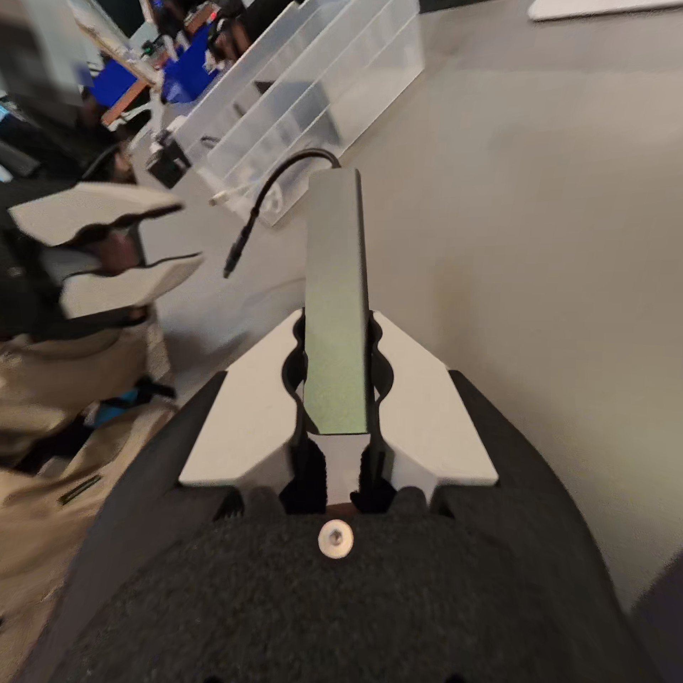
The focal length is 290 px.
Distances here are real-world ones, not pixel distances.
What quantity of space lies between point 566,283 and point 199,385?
12.60 inches

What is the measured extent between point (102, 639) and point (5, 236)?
9.54 inches

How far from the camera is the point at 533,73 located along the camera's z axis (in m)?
0.26

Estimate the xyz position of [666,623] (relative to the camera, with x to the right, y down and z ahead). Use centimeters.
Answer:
(11.8, 10.3, 10.4)

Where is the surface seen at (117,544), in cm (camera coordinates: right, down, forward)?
(-4.1, 3.7, 5.2)

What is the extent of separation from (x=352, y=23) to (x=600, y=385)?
37.6 centimetres

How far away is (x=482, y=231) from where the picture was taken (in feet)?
0.70

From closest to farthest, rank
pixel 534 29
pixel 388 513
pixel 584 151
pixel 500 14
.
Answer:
pixel 388 513 → pixel 584 151 → pixel 534 29 → pixel 500 14

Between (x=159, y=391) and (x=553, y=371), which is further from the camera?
(x=159, y=391)

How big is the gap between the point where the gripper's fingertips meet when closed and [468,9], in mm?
484

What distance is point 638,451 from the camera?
126 mm

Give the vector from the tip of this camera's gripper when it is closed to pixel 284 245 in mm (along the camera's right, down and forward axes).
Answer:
(-66, -97, 183)

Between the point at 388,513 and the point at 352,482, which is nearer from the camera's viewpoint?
the point at 388,513

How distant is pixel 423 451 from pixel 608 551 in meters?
0.12

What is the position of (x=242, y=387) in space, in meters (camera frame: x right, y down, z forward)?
(-0.030, 0.014, 0.087)

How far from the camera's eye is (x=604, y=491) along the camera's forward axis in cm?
12.6

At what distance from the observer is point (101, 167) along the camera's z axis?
1342mm

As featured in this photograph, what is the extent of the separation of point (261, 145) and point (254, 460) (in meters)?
0.33

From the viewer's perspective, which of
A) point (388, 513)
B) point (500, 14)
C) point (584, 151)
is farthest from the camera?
point (500, 14)

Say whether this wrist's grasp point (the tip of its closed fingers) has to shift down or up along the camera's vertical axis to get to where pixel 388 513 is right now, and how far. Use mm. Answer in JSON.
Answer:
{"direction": "down", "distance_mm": 49}

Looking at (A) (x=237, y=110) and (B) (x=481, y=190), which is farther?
(A) (x=237, y=110)

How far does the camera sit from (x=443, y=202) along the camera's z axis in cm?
24.5

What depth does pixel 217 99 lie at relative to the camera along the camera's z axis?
40.9 centimetres

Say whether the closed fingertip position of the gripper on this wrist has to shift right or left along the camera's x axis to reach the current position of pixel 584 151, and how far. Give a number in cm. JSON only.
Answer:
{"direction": "right", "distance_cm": 17.2}

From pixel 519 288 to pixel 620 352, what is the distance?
0.200 ft

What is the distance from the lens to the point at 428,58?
0.36 m

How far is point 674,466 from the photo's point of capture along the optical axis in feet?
0.39
